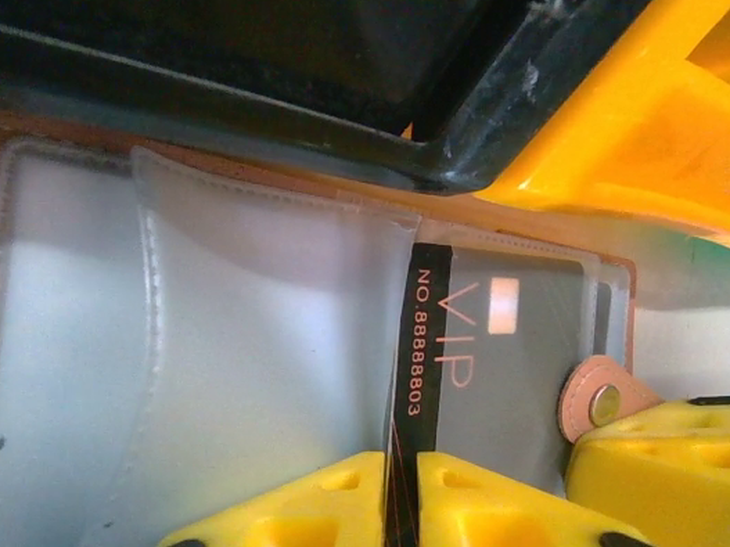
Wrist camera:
From the camera, how far is the point at <232, 500>? No need to be exact.
3 inches
How far is it from the point at <596, 528> over to the credit card seen at <503, 348>? No need to be exact.
2 inches
closer one? the credit card seen at <503, 348> / the point at <423, 121>
The point at <423, 121>
Find the depth of the point at <141, 443>. No need to be exact.
3 inches
is the point at <445, 342> closer than 8 inches to the camera
(Y/N)
Y
